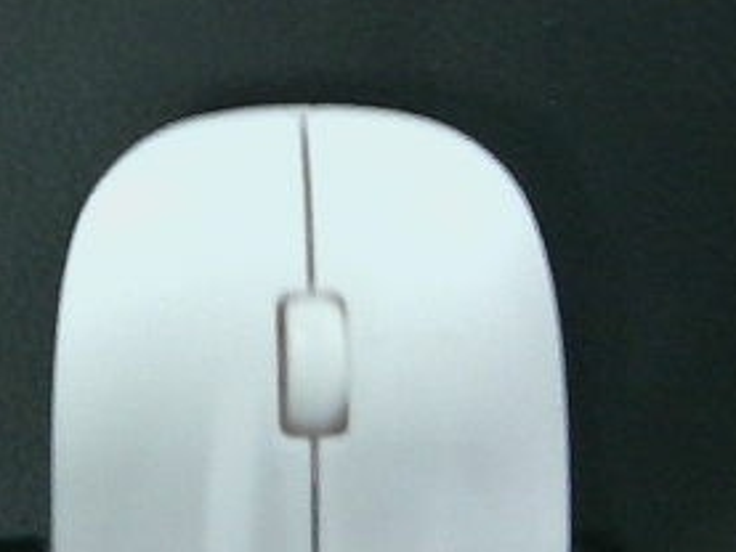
In the actual world, point 365,11 is how far from point 112,67? Tell me briefly.
The distance is about 31 millimeters.
Tell me the distance from the viewpoint to point 128,110. Tell me briefly.
I'd say 148 millimeters.
Estimate the distance from the camera to point 397,492. Tell me briefly.
Roughly 139 millimeters.
Please tell me the depth of point 561,258 as seen from the camera. Tell me briefly.
Looks like 160 millimeters.
How far away from the viewer does point 375,110 sit? Tell me briefly.
Maybe 152 millimeters.
